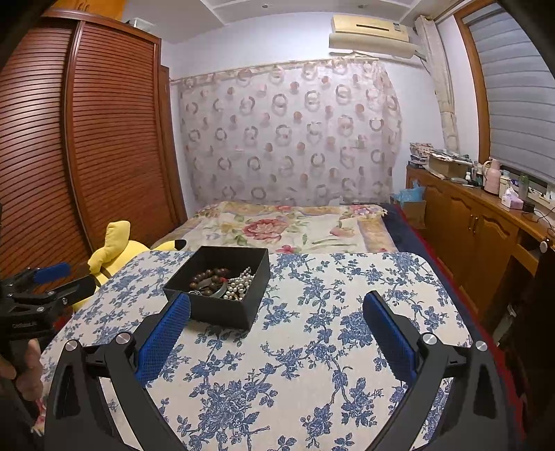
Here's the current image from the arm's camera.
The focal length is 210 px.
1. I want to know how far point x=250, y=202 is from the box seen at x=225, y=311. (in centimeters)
207.8 centimeters
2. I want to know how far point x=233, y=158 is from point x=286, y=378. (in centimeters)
217.0 centimeters
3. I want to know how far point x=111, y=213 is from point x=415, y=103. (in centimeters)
264.4 centimeters
